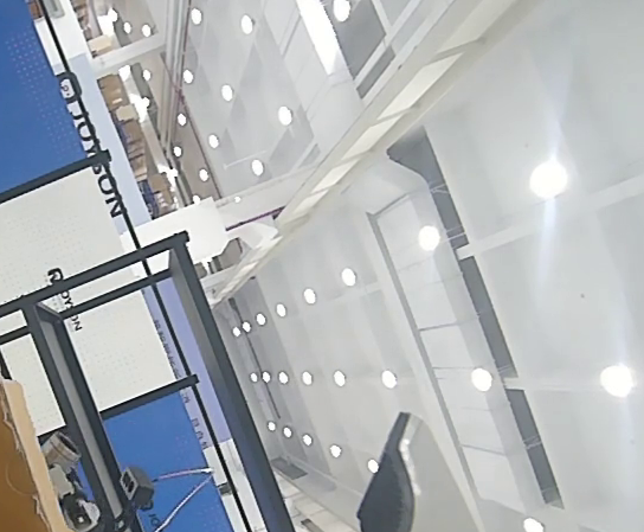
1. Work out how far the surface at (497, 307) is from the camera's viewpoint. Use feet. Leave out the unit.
18.4
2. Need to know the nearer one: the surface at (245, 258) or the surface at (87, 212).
surface at (87, 212)
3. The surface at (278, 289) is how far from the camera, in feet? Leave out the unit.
22.3
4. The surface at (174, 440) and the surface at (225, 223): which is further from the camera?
surface at (225, 223)
